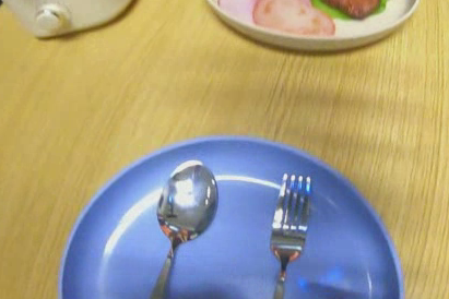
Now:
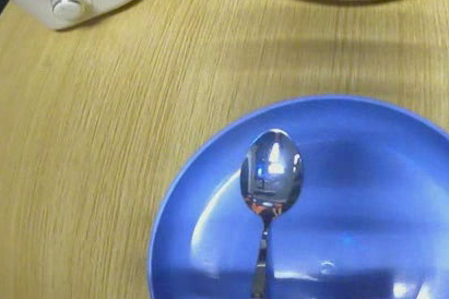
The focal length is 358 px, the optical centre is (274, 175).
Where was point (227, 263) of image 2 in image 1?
[131, 278]
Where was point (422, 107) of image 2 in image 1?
[343, 159]
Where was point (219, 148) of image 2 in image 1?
[144, 171]
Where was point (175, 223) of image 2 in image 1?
[91, 232]
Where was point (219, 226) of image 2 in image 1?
[130, 242]
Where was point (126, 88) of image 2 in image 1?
[82, 103]
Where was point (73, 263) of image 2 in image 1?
[3, 255]
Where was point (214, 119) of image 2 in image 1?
[149, 144]
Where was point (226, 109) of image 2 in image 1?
[162, 137]
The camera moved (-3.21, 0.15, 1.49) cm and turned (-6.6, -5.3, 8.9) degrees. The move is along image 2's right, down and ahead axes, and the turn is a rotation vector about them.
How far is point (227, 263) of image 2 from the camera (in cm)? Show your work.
Match in image 1: (131, 278)
Lens distortion: too large to triangulate
Depth ≈ 20.8 cm
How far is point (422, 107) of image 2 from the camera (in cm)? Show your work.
Match in image 1: (343, 159)
Lens distortion: too large to triangulate
Depth ≈ 21.7 cm
